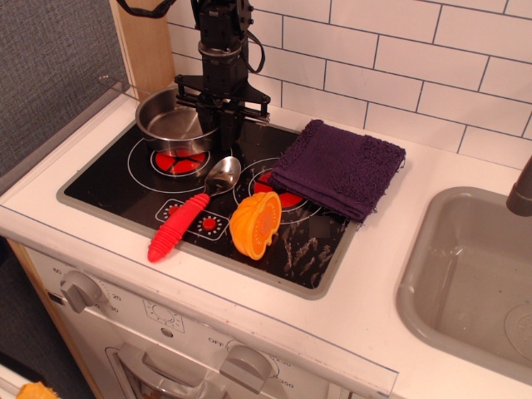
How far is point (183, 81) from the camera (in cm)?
50.8
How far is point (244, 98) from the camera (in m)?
0.489
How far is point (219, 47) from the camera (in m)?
0.463
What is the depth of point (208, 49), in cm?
46.3
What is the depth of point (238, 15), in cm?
44.2
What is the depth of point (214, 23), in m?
0.449
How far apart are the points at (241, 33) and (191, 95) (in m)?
0.094
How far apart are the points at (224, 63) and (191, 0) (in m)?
0.061
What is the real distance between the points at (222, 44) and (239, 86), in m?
0.054
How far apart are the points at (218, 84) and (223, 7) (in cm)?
7.1
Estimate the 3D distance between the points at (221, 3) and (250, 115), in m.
0.108
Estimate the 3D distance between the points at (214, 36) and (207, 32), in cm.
0.7
